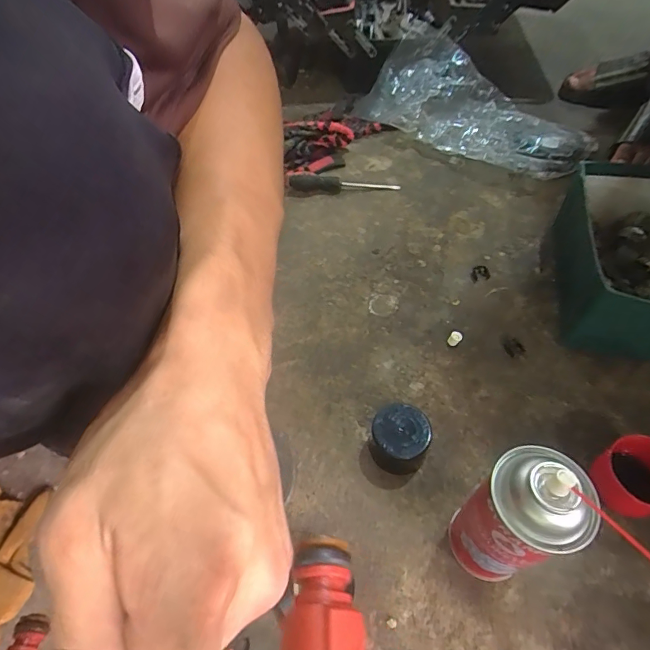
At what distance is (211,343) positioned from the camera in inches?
6.98

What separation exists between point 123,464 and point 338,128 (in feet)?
2.528

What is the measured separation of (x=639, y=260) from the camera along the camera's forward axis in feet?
1.898

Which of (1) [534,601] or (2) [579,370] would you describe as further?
(2) [579,370]

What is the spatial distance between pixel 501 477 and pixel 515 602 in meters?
0.177

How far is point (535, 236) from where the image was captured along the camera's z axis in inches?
25.55

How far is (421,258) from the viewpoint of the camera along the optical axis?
637 millimetres

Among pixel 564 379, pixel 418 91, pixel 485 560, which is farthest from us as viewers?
pixel 418 91

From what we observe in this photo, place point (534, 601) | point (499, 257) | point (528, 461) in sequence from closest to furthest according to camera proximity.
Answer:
1. point (528, 461)
2. point (534, 601)
3. point (499, 257)

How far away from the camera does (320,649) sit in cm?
8.7

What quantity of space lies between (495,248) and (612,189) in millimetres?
164

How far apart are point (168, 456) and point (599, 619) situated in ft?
1.416

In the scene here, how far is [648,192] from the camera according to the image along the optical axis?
0.585m

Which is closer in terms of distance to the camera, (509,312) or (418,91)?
(509,312)

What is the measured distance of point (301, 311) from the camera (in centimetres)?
59.6

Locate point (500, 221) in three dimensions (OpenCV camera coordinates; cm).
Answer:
(27.3, -16.1, 67.9)

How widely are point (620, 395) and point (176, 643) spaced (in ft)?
1.754

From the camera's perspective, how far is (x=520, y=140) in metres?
0.738

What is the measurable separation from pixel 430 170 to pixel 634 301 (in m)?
0.419

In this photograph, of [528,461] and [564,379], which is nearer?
[528,461]

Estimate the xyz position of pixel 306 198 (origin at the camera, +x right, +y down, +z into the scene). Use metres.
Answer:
(-0.032, -0.215, 0.744)

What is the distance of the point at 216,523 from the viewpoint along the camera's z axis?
0.443 feet

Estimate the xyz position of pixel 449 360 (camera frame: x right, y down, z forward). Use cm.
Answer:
(15.4, 4.4, 54.0)
